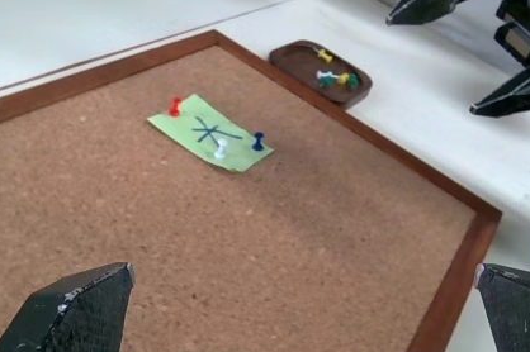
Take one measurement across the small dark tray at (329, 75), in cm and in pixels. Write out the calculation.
Physical size ≈ 9.1 cm
Opposite edges: (283, 47), (364, 97)
Apparent size = √((364 − 283)² + (97 − 47)²) = 95 px
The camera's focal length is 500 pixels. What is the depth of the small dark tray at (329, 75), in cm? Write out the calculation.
Distance = focal length × physical size ÷ apparent size = 500 × 9.1 ÷ 95 = 47.9 cm
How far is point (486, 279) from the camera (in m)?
0.102
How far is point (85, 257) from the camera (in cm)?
23.9
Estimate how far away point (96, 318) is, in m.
0.085
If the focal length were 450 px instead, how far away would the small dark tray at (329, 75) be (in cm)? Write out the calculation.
Distance = focal length × physical size ÷ apparent size = 450 × 9.1 ÷ 95 = 43.1 cm
